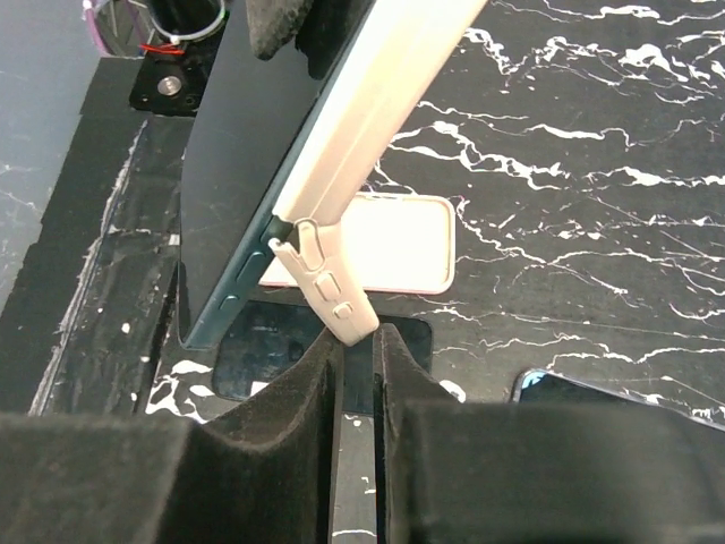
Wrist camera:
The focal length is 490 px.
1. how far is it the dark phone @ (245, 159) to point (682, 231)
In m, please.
0.375 m
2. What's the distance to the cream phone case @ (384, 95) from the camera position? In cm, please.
6.3 cm
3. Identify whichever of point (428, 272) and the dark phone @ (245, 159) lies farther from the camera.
point (428, 272)
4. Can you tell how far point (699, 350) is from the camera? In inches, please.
12.8 in
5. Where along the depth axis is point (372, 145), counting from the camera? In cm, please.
7.0 cm
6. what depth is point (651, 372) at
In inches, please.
12.7 in
